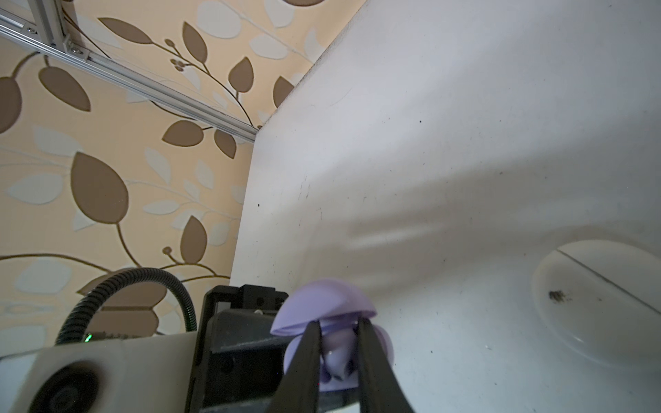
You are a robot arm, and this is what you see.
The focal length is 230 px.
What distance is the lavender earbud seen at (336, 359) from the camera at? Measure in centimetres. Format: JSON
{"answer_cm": 8.9}
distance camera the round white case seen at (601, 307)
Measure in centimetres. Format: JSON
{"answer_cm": 9.8}
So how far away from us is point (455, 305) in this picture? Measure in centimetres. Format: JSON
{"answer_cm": 16.2}
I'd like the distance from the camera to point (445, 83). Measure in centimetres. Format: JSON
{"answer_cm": 21.4}
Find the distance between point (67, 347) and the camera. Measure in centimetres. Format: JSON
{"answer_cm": 8.9}
